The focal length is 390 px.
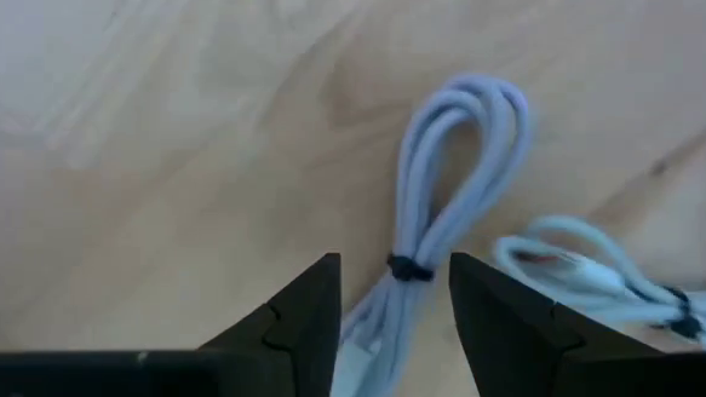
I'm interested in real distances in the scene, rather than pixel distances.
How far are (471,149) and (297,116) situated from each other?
0.055m

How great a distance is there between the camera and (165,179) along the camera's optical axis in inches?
5.13

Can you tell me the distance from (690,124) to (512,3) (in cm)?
7.0

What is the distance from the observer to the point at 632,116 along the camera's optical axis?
12.2 centimetres

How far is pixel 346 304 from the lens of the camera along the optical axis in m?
0.141

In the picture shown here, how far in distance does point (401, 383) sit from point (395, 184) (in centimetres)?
7.8

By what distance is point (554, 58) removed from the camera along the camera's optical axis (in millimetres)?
118

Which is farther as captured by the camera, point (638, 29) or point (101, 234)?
point (101, 234)

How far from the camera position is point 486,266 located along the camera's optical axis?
0.094 meters

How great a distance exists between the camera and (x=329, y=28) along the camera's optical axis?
4.61 inches

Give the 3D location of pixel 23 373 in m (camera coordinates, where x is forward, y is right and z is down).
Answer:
(0.036, -0.030, 0.016)

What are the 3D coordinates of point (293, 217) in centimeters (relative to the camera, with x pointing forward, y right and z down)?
(13.3, -2.0, 0.6)

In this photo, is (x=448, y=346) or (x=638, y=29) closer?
(x=638, y=29)

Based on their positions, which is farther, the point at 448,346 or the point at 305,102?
the point at 448,346

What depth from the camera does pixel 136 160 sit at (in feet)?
0.422

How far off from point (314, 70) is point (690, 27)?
0.114 m

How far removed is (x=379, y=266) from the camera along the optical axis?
0.137 meters

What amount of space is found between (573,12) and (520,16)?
0.052ft

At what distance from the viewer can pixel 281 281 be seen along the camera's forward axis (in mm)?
139

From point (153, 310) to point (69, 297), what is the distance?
0.100ft

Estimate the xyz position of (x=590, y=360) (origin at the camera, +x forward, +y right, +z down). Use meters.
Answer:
(0.053, 0.033, 0.022)
